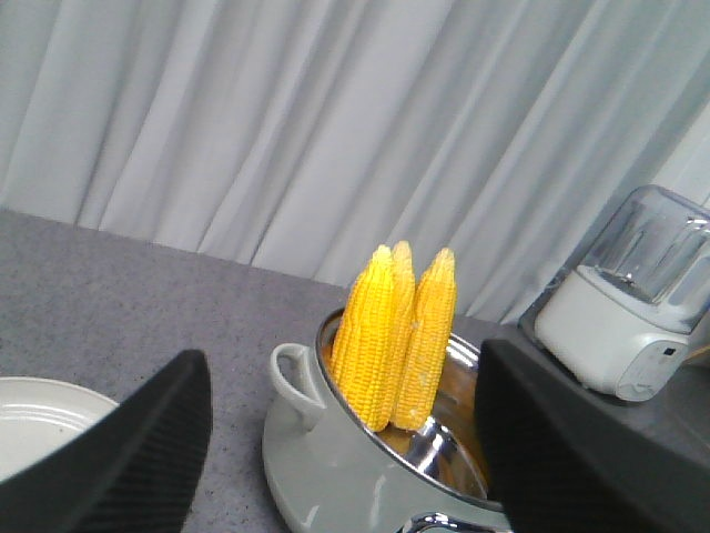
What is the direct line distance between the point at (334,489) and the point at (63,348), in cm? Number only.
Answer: 29.3
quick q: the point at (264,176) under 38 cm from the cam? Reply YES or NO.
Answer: NO.
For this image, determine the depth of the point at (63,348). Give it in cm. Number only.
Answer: 51.9
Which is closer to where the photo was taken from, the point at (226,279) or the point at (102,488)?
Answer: point at (102,488)
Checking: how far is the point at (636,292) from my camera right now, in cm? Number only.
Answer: 98.4
